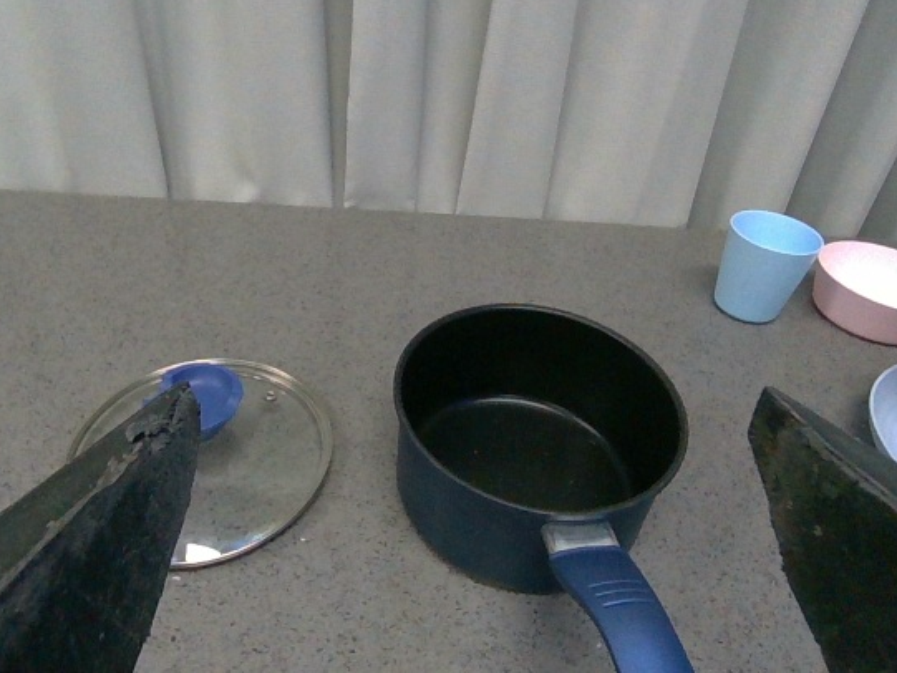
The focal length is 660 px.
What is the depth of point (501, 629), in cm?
35.1
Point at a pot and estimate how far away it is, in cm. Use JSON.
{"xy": [544, 428], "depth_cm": 46.6}
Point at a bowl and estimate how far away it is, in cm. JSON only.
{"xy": [882, 315], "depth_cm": 57.0}
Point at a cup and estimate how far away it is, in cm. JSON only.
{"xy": [771, 249], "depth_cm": 55.3}
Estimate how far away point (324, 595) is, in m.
0.360
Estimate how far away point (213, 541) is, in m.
0.379
